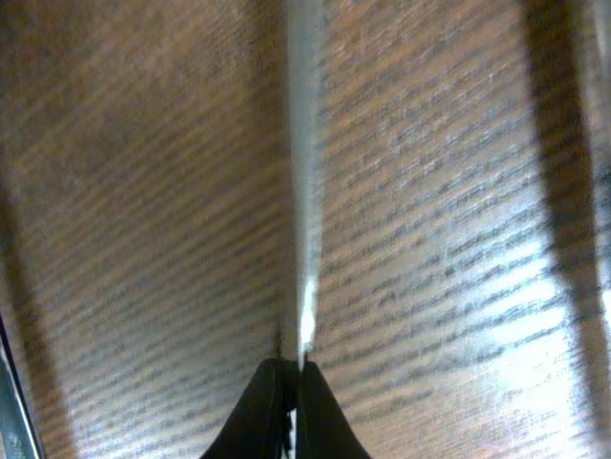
[INFO] Distance (the surface at column 330, row 358, the surface at column 103, row 366): 6 cm.
[INFO] the surface at column 181, row 72 depth estimate: 8 cm.
[INFO] the surface at column 526, row 436 depth value: 10 cm.
[INFO] depth to the surface at column 330, row 358: 10 cm.
[INFO] the surface at column 103, row 366 depth: 10 cm.
[INFO] range the surface at column 568, row 327 to the surface at column 149, row 51: 11 cm.
[INFO] the surface at column 568, row 327 camera range: 9 cm.
